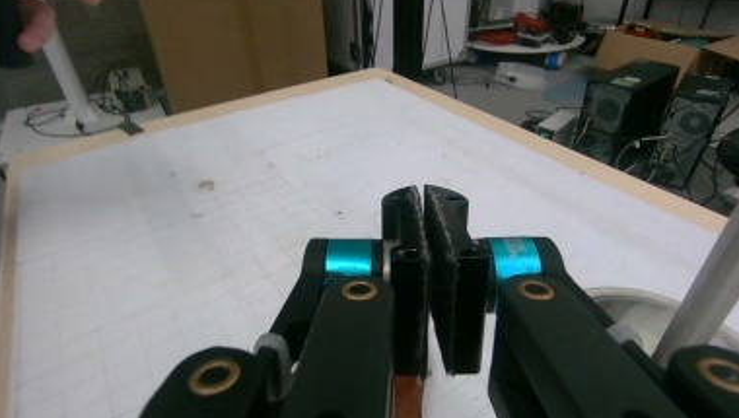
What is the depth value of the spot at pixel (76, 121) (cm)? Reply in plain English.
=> Roughly 199.7 cm from the viewpoint.
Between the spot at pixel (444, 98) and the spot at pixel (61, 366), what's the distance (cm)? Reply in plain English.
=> Around 55.3 cm.
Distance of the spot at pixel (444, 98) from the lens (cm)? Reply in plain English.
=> About 64.1 cm.
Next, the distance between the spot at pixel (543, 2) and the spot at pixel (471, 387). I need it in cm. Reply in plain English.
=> The distance is about 351.4 cm.
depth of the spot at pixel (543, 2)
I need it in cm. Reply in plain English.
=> Looks like 310.0 cm.
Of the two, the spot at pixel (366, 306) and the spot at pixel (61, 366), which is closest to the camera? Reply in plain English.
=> The spot at pixel (366, 306), by the look of it.
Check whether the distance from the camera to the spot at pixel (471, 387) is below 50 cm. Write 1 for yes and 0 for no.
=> 1
